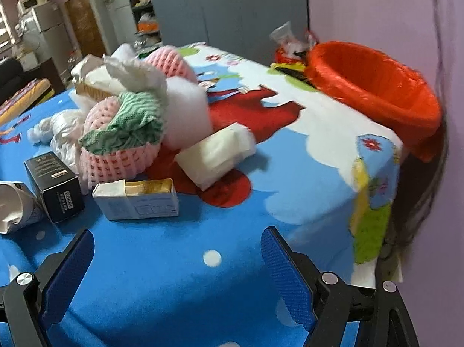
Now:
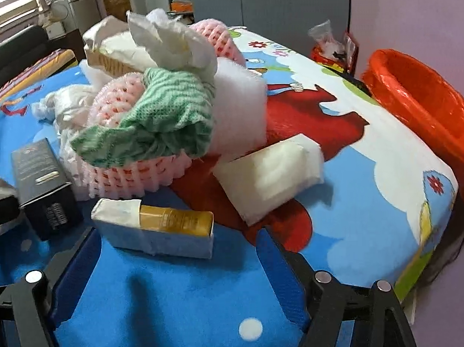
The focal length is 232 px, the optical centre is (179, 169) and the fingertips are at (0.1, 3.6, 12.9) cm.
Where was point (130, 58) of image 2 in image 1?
[108, 87]
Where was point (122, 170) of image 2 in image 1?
[110, 160]
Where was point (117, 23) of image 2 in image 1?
[95, 60]
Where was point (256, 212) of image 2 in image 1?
[205, 179]
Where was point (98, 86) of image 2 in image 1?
[85, 109]
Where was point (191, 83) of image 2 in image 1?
[148, 99]
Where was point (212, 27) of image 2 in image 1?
[166, 53]
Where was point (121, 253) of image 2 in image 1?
[115, 223]
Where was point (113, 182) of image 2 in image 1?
[105, 172]
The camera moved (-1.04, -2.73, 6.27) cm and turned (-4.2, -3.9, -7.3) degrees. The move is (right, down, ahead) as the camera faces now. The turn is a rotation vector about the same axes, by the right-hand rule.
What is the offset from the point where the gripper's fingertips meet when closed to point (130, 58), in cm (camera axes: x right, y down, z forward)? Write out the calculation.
Match in image 1: (108, 87)
Lens distortion: too large to triangulate
Depth by eye ≈ 15.4 cm
Right of the camera ≈ -3.5 cm
Down from the camera ≈ -8.2 cm
From the fingertips = (right, down, depth) − fingertips = (-3.5, -8.2, 15.4) − (0.1, 3.6, 12.9) = (-3.6, -11.8, 2.5) cm
Would closing now pinch that exact spot? no
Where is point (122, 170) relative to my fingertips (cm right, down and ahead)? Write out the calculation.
Match in image 1: (110, 160)
Lens distortion: small
Corrected for the turn = (110, 160) rotated by (4.2, 3.9, 7.3) degrees = (129, 136)
Shift in y = 136 − 170 = -34 px
Pixels from centre = 136 − 169 = -33 px
Depth = (focal length × move down − pixels from centre × move ahead) / shift = (232 × (-2.73) − (-33) × 6.27) / (-34) = (-633.36 − (-206.91)) / (-34) = -426.45 / (-34) = 12.5 cm
Right of the camera = (x − centre x) × depth / focal length = (122 − 179) × 12.5 / 232 = -3.1 cm
Down from the camera = (y − centre y) × depth / focal length = (170 − 169) × 12.5 / 232 = 0.1 cm
From the fingertips = (right, down, depth) − fingertips = (-3.1, 0.1, 12.5) − (0.1, 3.6, 12.9) = (-3.2, -3.5, -0.4) cm
Would closing now pinch that exact spot? no
